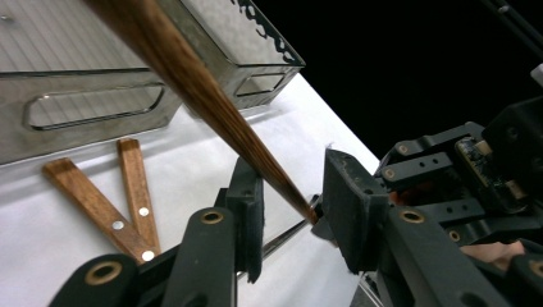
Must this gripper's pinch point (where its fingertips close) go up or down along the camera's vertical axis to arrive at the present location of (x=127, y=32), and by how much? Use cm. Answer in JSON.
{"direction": "up", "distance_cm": 2.6}

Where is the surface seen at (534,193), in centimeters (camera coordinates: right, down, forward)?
(13.8, 2.1, 14.5)

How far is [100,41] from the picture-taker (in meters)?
0.273

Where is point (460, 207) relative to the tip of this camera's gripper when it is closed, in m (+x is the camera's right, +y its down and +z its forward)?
(0.093, 0.022, 0.037)

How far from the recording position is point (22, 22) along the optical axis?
0.762 feet

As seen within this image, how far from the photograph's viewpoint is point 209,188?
0.821 ft

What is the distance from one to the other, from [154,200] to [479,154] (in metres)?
0.222

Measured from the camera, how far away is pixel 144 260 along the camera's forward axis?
0.535 ft

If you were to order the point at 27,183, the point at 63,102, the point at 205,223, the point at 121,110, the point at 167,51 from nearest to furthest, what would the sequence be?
the point at 167,51 < the point at 205,223 < the point at 27,183 < the point at 63,102 < the point at 121,110

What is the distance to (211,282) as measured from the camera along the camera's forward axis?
5.1 cm

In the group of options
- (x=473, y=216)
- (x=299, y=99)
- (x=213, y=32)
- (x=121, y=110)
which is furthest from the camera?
(x=299, y=99)

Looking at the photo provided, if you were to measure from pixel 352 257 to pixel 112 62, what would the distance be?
28.3cm

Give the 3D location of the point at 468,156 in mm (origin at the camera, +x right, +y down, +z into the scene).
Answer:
(116, 2, 163)

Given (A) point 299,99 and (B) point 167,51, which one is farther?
(A) point 299,99

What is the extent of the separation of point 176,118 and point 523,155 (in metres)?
0.266

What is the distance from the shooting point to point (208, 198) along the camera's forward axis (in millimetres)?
243

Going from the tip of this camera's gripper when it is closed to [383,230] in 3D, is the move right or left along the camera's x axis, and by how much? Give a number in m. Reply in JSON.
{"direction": "right", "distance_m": 0.019}

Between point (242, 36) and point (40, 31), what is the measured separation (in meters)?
0.238

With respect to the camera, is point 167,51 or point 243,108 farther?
point 243,108

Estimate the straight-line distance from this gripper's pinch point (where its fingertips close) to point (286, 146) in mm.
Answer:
253

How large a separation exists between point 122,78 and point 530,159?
0.231m

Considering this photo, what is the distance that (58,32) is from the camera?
24.8 cm

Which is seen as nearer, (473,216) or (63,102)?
(473,216)

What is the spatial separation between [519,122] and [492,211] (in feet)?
0.165

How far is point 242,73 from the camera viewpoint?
0.880ft

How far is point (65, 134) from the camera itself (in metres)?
0.178

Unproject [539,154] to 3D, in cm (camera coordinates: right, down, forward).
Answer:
(13.4, 0.0, 13.8)
